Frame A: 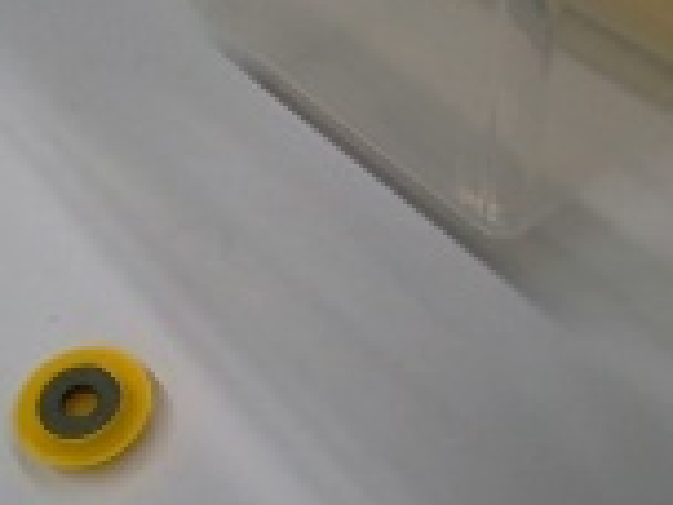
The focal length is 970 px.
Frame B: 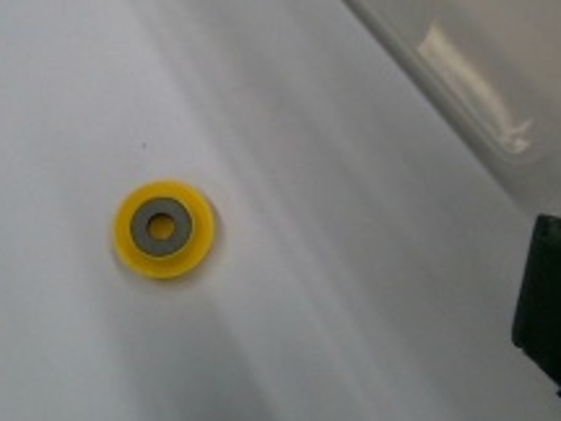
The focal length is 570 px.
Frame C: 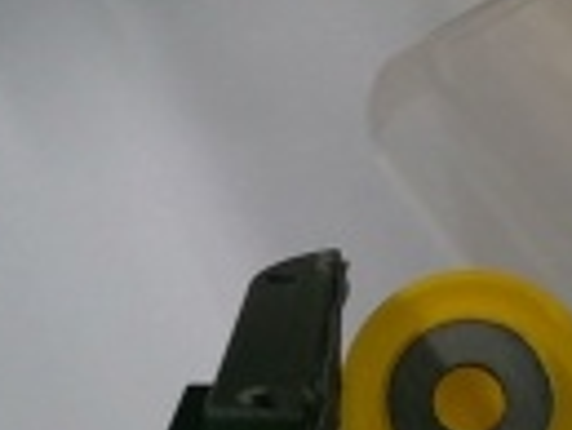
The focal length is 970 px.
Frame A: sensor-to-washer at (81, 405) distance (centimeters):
20.1
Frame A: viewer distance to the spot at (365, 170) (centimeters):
24.4
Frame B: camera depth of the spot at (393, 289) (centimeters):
16.5
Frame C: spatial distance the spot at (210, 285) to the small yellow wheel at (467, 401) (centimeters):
17.4
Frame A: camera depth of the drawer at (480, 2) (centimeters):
15.6
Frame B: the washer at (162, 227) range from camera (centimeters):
16.5
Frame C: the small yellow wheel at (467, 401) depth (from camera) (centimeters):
8.6
